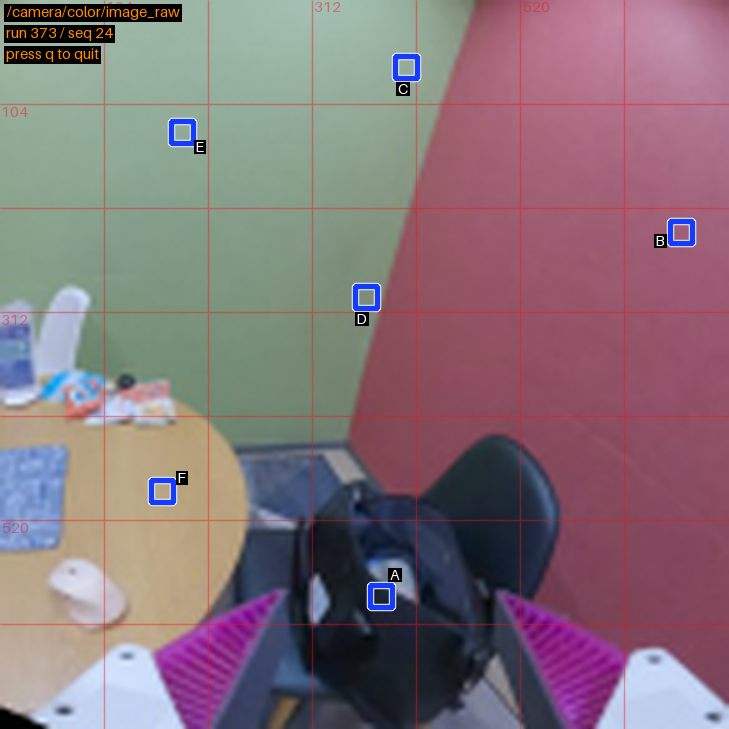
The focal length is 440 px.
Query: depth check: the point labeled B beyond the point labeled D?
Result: No
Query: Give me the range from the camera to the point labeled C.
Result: Around 59.9in.
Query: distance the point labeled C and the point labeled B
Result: Roughly 50.9in in a straight line.
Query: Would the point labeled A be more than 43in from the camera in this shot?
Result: No
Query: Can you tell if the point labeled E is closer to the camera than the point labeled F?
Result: No
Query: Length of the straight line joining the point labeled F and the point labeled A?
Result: 14.5in or so.
